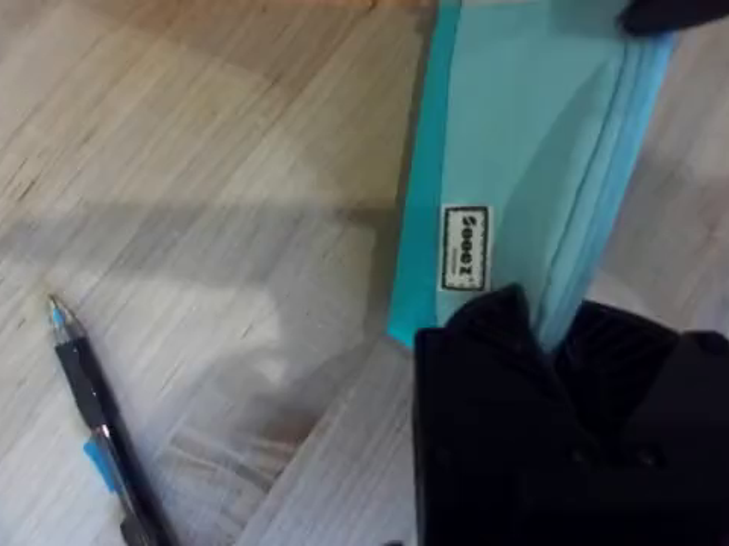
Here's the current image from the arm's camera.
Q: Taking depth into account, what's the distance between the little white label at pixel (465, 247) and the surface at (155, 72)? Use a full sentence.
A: The vector from the little white label at pixel (465, 247) to the surface at (155, 72) has a length of 14.6 centimeters.
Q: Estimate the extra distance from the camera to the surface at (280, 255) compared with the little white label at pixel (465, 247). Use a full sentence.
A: Behind the little white label at pixel (465, 247), at a greater camera distance, sits the surface at (280, 255), by 3.7 centimeters.
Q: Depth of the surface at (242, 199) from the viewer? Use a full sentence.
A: The surface at (242, 199) lies at roughly 23.8 centimeters from the camera.
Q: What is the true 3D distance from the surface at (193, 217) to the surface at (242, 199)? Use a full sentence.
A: The Euclidean distance from the surface at (193, 217) to the surface at (242, 199) measures 2.1 centimeters.
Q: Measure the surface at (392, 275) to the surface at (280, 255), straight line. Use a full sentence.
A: The distance of the surface at (392, 275) from the surface at (280, 255) is about 5.1 centimeters.
